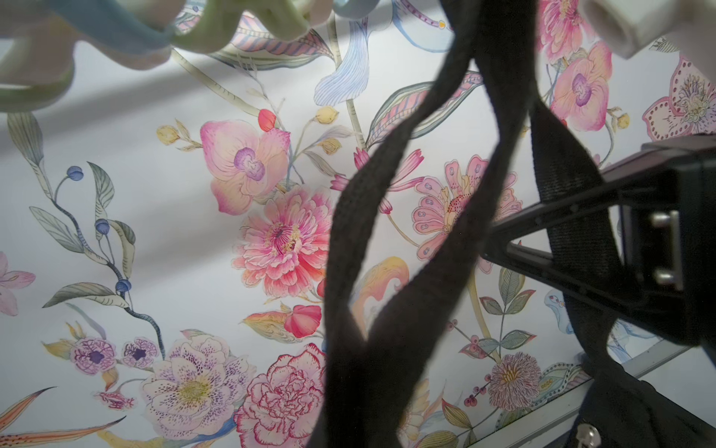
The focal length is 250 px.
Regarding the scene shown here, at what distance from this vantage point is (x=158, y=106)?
22.8cm

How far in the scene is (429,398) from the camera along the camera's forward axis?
1.115ft

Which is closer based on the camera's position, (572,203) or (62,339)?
(572,203)

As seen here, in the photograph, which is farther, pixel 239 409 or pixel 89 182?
pixel 239 409

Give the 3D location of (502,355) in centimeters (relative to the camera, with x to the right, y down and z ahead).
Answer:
(21.0, 18.2, 35.7)

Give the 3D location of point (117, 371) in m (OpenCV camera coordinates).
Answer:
(-0.240, 0.145, 0.254)

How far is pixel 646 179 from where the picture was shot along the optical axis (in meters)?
0.093

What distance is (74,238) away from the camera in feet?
0.748

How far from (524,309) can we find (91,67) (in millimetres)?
541

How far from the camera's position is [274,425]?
0.985 feet

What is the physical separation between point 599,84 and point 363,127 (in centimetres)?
30.4

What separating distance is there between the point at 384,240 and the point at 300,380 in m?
0.186

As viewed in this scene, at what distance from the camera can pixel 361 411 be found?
68 millimetres

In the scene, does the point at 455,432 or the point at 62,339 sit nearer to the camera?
the point at 62,339

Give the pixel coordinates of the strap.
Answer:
[388, 310]

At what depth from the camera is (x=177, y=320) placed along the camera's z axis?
0.845ft

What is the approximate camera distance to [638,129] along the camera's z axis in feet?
1.091

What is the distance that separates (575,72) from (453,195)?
0.202 m
